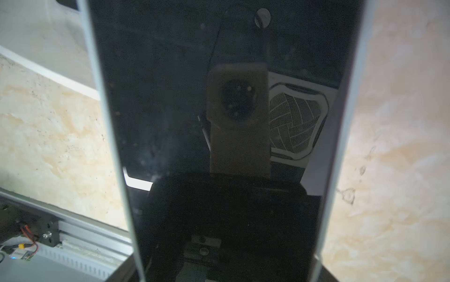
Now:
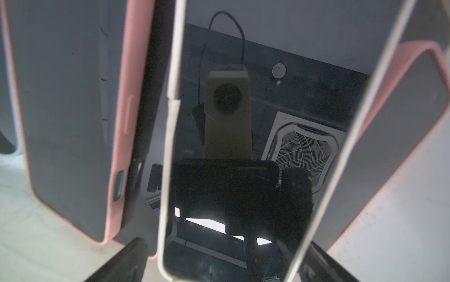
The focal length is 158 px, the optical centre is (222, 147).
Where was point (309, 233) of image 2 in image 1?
moved
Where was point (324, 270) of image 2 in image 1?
on the gripper
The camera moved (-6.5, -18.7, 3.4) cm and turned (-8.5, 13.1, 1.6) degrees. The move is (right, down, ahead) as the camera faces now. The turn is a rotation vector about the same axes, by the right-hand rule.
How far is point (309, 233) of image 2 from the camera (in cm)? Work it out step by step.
Same point in image 1: it moved, so can't triangulate
Depth ~ 6.9 cm
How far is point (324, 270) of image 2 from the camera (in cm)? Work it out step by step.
Same point in image 1: it moves with the camera, so can't triangulate
Depth ~ 6.7 cm
